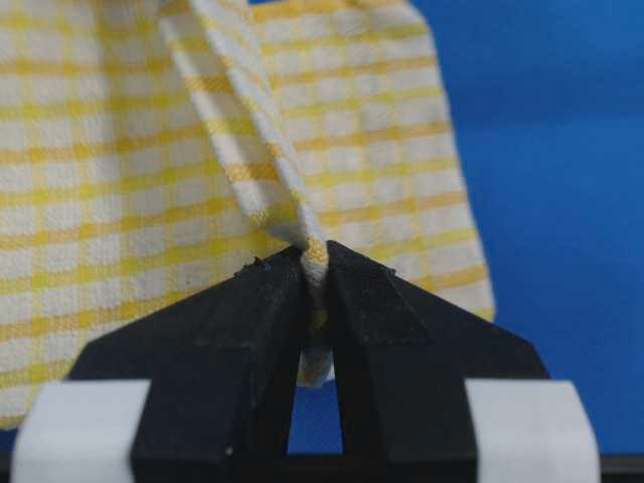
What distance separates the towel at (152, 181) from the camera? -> 7.8 inches
